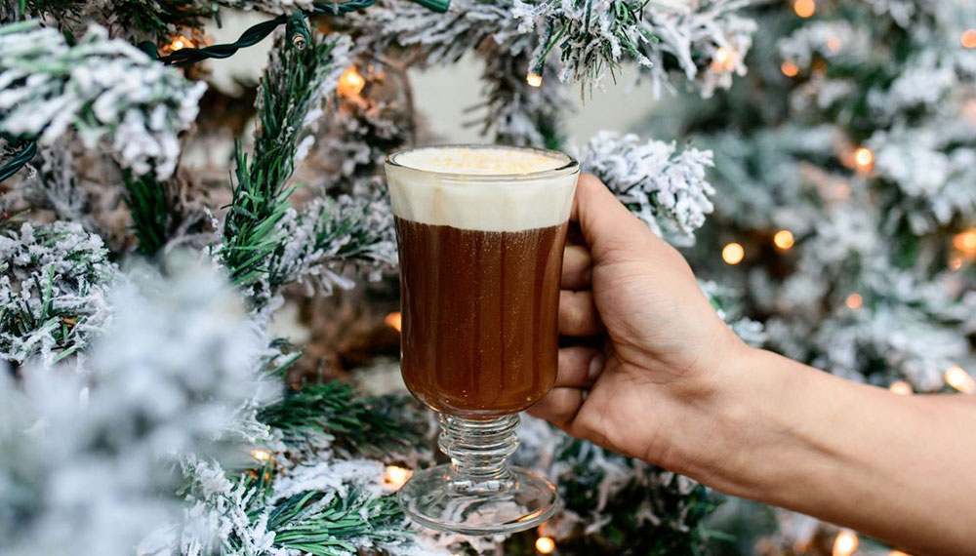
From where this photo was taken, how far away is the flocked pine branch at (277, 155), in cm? 41.6 cm
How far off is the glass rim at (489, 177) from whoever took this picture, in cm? 40.0 cm
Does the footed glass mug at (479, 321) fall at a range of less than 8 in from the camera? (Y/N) N
